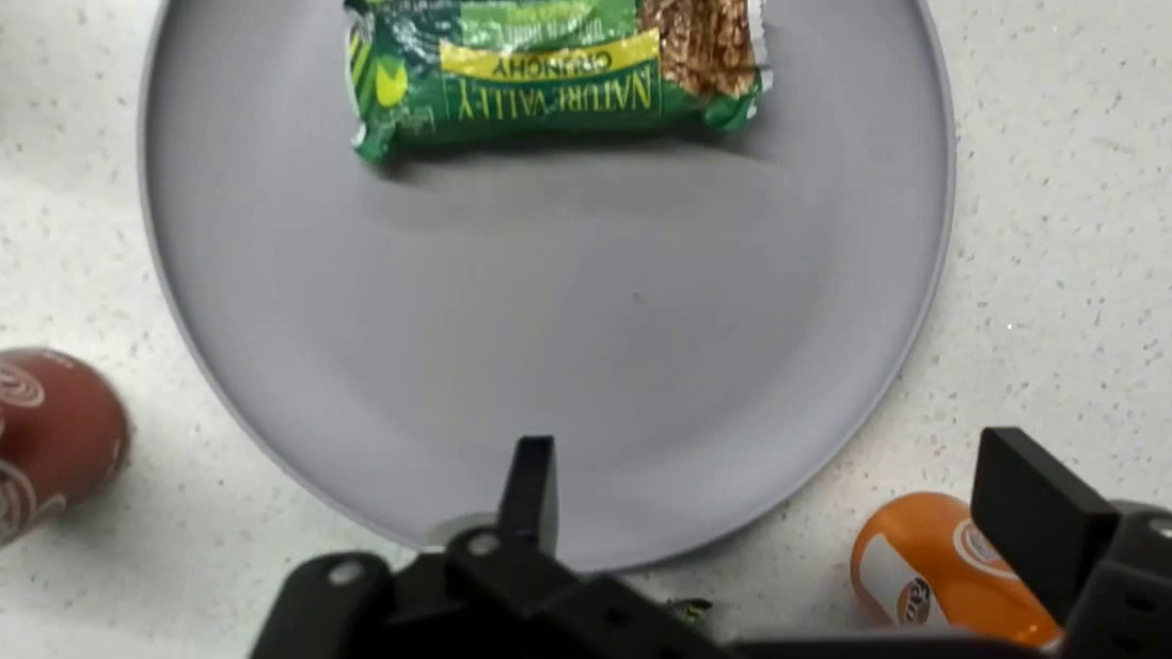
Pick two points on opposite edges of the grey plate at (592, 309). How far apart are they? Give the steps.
True size: about 26.0 cm
Edge pixels: (161, 285), (937, 285)
Size in pixels = 937 - 161 = 776 px
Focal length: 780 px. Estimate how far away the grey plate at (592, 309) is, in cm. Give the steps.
Depth = focal length * true size / size in pixels = 780 * 26.0 / 776 = 26.1 cm
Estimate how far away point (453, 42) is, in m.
0.231
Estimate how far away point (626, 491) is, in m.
0.288
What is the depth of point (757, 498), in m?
0.285
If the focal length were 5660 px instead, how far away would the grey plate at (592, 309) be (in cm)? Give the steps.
Depth = focal length * true size / size in pixels = 5660 * 26.0 / 776 = 189.6 cm
